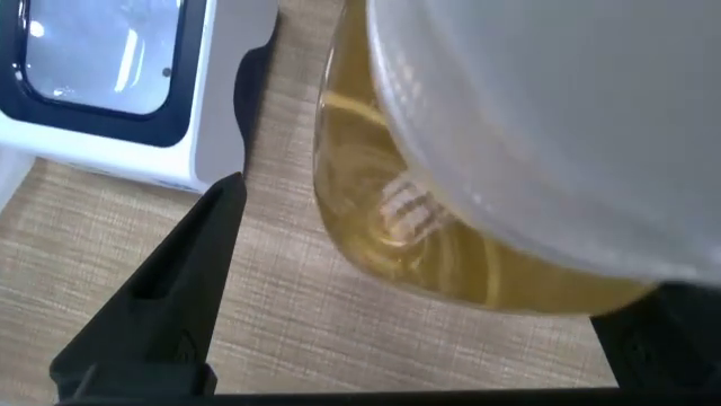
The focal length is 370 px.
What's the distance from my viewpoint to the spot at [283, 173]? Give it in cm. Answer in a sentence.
The distance from the camera to the spot at [283, 173] is 21 centimeters.
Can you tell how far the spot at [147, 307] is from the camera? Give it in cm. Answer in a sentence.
Looking through the camera, the spot at [147, 307] is about 7 centimeters away.
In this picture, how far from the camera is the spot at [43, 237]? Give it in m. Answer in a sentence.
The spot at [43, 237] lies at roughly 0.22 meters from the camera.
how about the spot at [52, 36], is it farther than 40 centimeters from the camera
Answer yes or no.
No.
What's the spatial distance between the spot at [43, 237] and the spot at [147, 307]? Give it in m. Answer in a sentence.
From the spot at [43, 237] to the spot at [147, 307] it is 0.21 meters.
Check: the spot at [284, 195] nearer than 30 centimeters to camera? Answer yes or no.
Yes.
